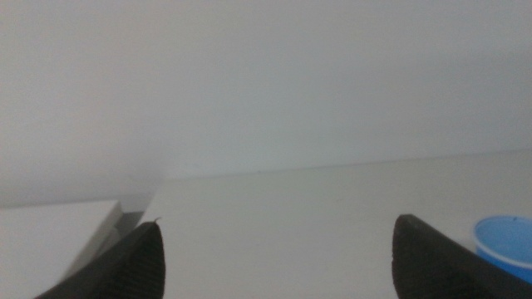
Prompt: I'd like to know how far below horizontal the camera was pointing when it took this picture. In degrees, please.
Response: 21

